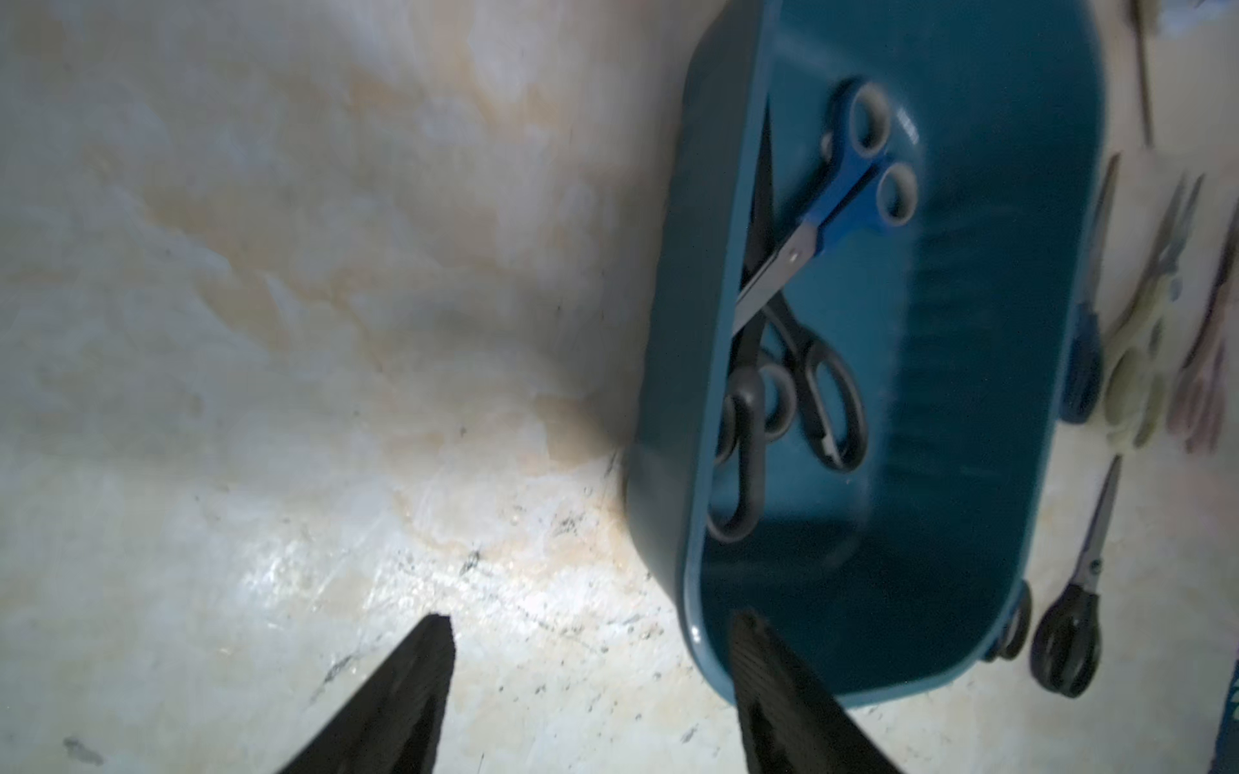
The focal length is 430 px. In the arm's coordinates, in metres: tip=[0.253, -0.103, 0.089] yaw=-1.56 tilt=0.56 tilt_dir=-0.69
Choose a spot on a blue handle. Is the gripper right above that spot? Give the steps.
Blue handle: at (1081, 391)
Where the gripper would land: (527, 519)
Error right in the picture ≈ 0.361 m
Error up in the picture ≈ 0.038 m
Picture right, in the arm's axes = (cos(yaw), sin(yaw)) = (cos(-1.56), sin(-1.56)) = (0.011, -1.000)
Picture up, in the arm's axes = (-sin(yaw), cos(yaw)) = (1.000, 0.011)
Move = error right × picture right + error up × picture up = 0.361 × (0.011, -1.000) + 0.038 × (1.000, 0.011) = (0.042, -0.361) m
Goal = tip + move = (0.253, -0.103) + (0.042, -0.361) = (0.295, -0.464) m
Length of the move = √(0.042² + (-0.361)²) = 0.363 m
Lined up (within 0.02 m)? 0.363 ≥ 0.02, so no
